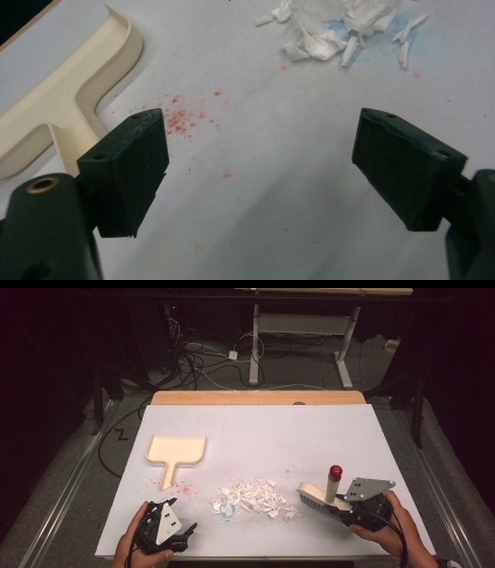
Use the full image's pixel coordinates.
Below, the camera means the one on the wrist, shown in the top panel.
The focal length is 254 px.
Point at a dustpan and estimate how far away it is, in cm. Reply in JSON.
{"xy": [64, 110], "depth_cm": 21.5}
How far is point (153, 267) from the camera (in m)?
0.13
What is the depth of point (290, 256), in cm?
10.9
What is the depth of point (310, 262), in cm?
10.6
